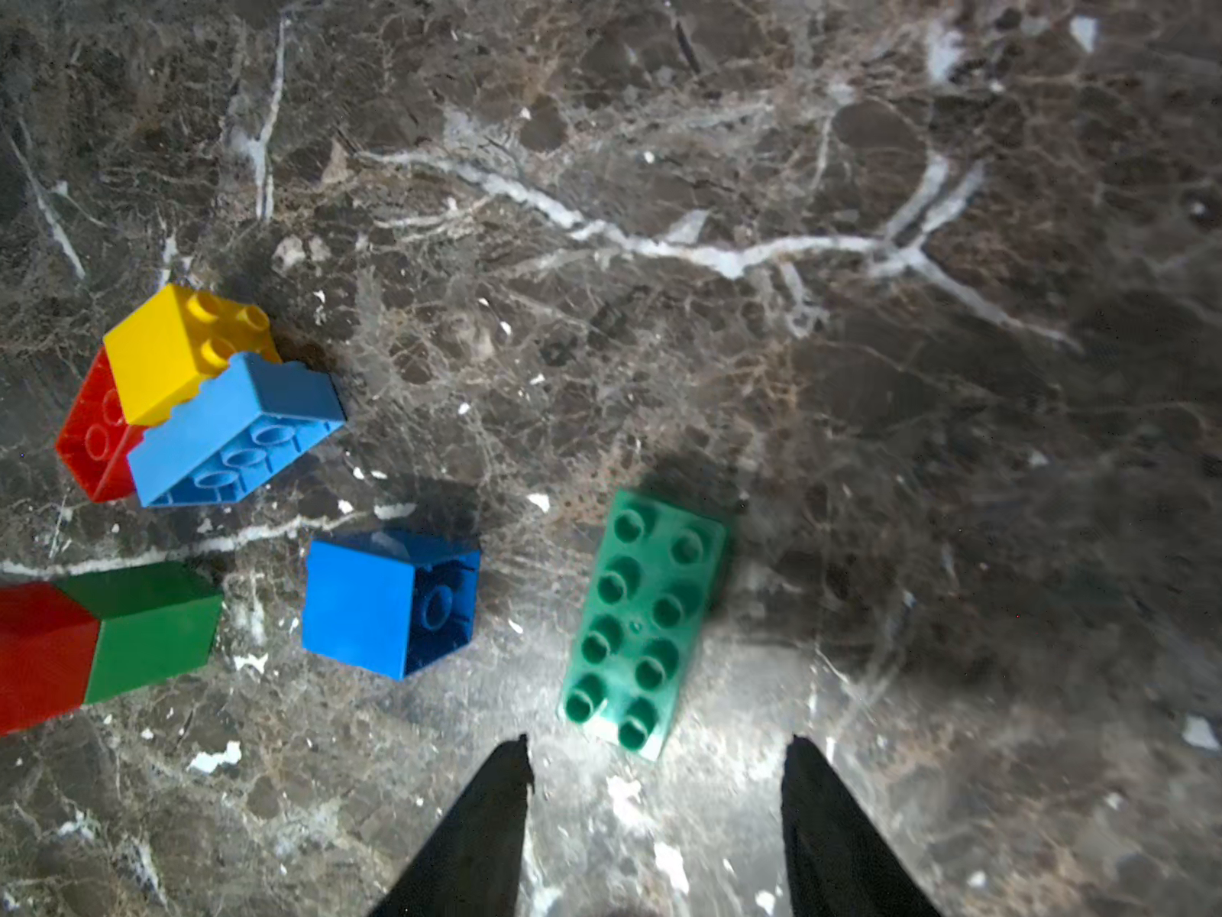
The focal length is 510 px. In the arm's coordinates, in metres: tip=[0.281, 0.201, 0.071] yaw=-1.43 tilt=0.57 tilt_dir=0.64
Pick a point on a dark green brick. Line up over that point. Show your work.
Dark green brick: pixel (643, 618)
Where the gripper would land: (710, 660)
Gap right in the image ≈ -0.014 m
Gap up in the image ≈ 0.015 m
Image right, in the arm's axes = (cos(yaw), sin(yaw)) = (cos(-1.43), sin(-1.43)) = (0.140, -0.990)
Image up, in the arm's axes = (-sin(yaw), cos(yaw)) = (0.990, 0.140)
Move = gap right * image right + gap up * image up = -0.014 * (0.140, -0.990) + 0.015 * (0.990, 0.140) = (0.013, 0.016) m
Target = tip + move = (0.281, 0.201) + (0.013, 0.016) = (0.294, 0.217) m
Distance to move = sqrt(0.013^2 + 0.016^2) = 0.021 m
Lined up already (within 0.02 m)? 0.021 >= 0.02, so no
